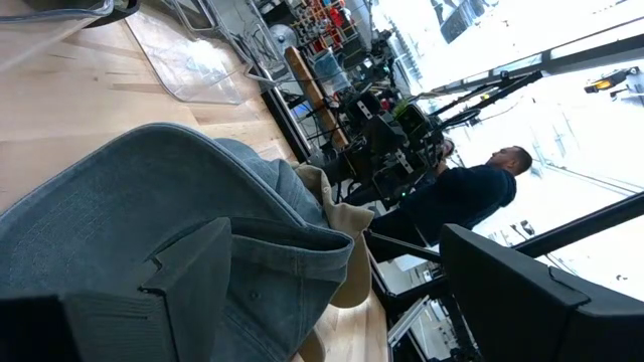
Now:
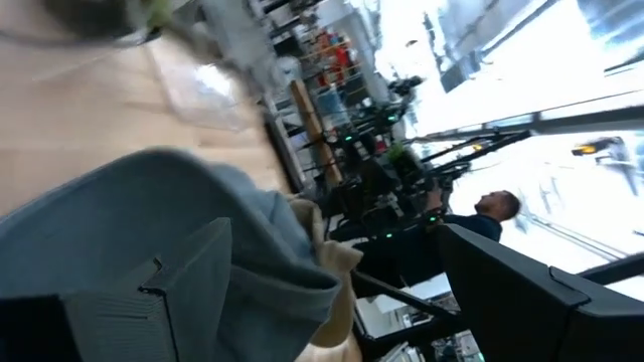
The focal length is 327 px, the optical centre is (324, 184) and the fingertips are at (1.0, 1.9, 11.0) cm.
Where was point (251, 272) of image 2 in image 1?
[261, 240]
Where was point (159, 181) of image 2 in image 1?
[160, 157]
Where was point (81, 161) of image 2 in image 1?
[77, 147]
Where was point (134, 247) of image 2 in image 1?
[141, 229]
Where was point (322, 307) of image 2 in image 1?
[338, 267]
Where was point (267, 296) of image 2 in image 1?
[281, 262]
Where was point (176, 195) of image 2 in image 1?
[179, 170]
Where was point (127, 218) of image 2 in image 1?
[133, 199]
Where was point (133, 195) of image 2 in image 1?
[135, 175]
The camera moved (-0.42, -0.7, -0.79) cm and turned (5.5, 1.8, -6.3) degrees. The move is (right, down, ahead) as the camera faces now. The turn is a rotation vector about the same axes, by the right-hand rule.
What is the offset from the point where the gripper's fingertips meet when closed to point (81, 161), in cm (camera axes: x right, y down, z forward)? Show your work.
In image 1: (77, 147)
Lens distortion: small
Corrected for the turn = (77, 147) rotated by (-5.5, -1.8, 6.3) degrees = (67, 150)
Shift in x = 67 − 81 = -14 px
Pixels from centre = 67 − 324 = -257 px
Depth = (focal length × move right − pixels from centre × move ahead) ÷ shift = (327 × (-0.42) − (-257) × (-0.79)) ÷ (-14) = (-137.34 − 203.03) ÷ (-14) = -340.37 ÷ (-14) = 24.3 cm
Right of the camera ≈ -18.3 cm
Down from the camera ≈ -1.7 cm
Offset = (right, down, depth) − fingertips = (-18.3, -1.7, 24.3) − (1.0, 1.9, 11.0) = (-19.3, -3.6, 13.3) cm
Would the fingertips close on that exact spot? no
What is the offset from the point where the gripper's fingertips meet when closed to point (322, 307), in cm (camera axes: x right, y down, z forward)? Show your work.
In image 1: (338, 267)
Lens distortion: small
Corrected for the turn = (338, 267) rotated by (-5.5, -1.8, 6.3) degrees = (317, 302)
Shift in x = 317 − 322 = -5 px, too small to triangulate
Depth ≈ 25.6 cm
Right of the camera = (x − centre x) × depth ÷ focal length = (322 − 324) × 25.6 ÷ 327 = -0.2 cm
Down from the camera = (y − centre y) × depth ÷ focal length = (307 − 184) × 25.6 ÷ 327 = 9.6 cm
Offset = (right, down, depth) − fingertips = (-0.2, 9.6, 25.6) − (1.0, 1.9, 11.0) = (-1.2, 7.7, 14.6) cm
Would the fingertips close on that exact spot? no
